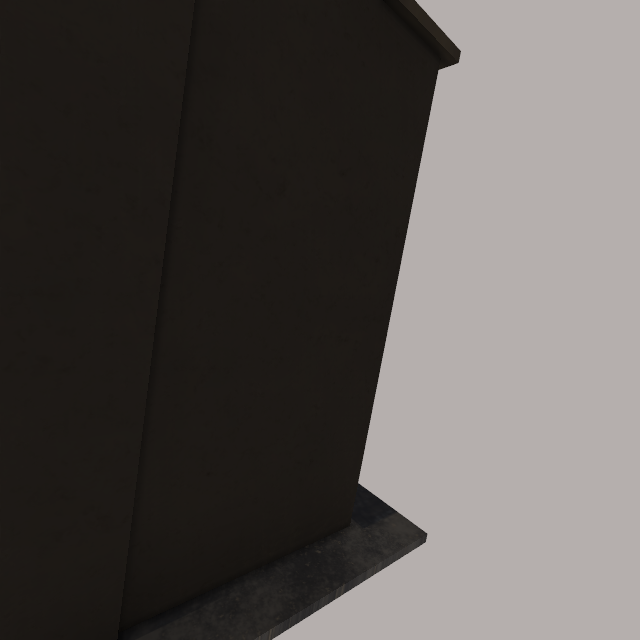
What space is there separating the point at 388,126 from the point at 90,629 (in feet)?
6.65

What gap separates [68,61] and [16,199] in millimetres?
325

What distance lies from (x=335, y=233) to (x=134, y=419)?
952mm

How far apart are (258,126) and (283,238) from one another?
0.36 m

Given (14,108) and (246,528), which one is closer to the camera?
(14,108)

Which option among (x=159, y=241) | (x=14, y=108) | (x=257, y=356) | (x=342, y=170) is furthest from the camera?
(x=342, y=170)

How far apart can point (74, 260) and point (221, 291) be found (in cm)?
40.9

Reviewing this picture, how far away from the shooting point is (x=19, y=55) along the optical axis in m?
0.75

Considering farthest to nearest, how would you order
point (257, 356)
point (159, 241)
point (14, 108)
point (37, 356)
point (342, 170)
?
1. point (342, 170)
2. point (257, 356)
3. point (159, 241)
4. point (37, 356)
5. point (14, 108)

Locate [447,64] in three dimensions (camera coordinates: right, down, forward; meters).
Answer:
(0.587, -1.176, 1.673)

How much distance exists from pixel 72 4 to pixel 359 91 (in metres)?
0.93

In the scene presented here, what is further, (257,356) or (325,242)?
(325,242)

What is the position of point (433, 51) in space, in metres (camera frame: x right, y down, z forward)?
(0.499, -1.181, 1.599)

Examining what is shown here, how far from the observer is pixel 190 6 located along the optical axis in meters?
0.93

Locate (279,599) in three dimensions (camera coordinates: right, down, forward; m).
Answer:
(-0.156, 1.076, 1.400)

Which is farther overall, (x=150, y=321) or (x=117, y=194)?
(x=150, y=321)

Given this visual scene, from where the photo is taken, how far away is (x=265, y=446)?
1.42m

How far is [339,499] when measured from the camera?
1.80 m

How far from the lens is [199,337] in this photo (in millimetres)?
1160

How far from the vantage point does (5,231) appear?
78.9 cm

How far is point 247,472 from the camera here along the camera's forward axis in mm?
1392

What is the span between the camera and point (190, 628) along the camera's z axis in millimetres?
1233

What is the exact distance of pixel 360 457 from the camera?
6.035 ft
